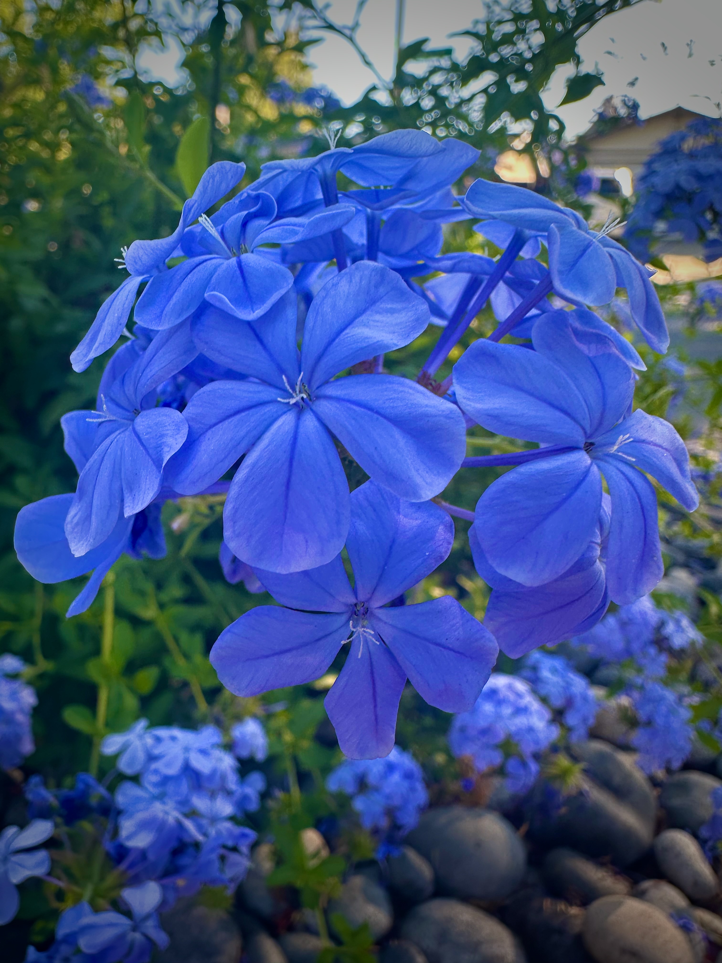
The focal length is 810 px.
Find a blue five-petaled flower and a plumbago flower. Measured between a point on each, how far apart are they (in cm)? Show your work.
Blue five-petaled flower: pixel (367, 626), depth ≈ 10.4 cm
Plumbago flower: pixel (308, 416), depth ≈ 9.8 cm
Difference in the image plane ≈ 2.7 cm
Depth difference = 10.4 - 9.8 = 0.6 cm
Straight-line distance = sqrt(difference in the image plane^2 + depth difference^2) = sqrt(2.7^2 + 0.6^2) = 2.8 cm
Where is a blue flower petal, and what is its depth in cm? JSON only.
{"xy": [289, 499], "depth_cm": 9.2}
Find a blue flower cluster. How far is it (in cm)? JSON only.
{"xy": [328, 390], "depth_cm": 10.0}
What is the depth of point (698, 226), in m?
0.222
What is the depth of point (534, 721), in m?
0.268
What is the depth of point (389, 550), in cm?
10.1
